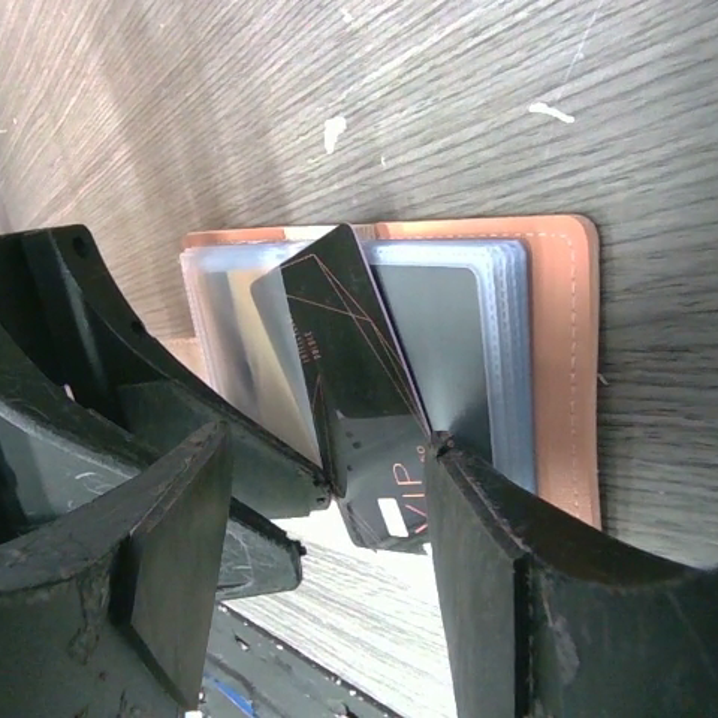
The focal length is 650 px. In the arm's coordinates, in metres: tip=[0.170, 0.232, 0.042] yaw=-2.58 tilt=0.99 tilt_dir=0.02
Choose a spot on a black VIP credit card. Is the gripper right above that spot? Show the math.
Black VIP credit card: pixel (362, 395)
Spot straight below the gripper: (391, 419)
Offset right in the picture ~ -0.010 m
Offset up in the picture ~ 0.003 m
Picture right, in the arm's axes = (cos(yaw), sin(yaw)) = (cos(-2.58), sin(-2.58)) = (-0.846, -0.533)
Picture up, in the arm's axes = (-sin(yaw), cos(yaw)) = (0.533, -0.846)
Move = offset right * picture right + offset up * picture up = -0.010 * (-0.846, -0.533) + 0.003 * (0.533, -0.846) = (0.010, 0.003) m
Target = tip + move = (0.170, 0.232) + (0.010, 0.003) = (0.180, 0.235) m
Length of the move = sqrt(0.010**2 + 0.003**2) = 0.010 m
Lined up (within 0.02 m)? 0.010 < 0.02, so yes
